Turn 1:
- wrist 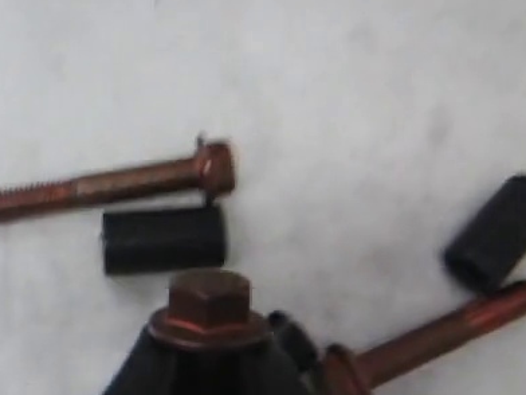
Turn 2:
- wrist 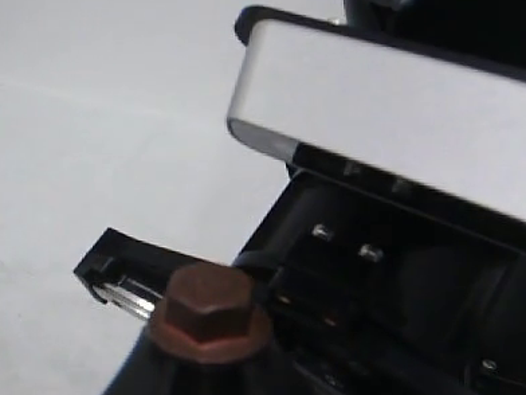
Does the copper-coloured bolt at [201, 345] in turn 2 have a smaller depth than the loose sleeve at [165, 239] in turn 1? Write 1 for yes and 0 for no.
1
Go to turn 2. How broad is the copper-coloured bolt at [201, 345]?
20 mm
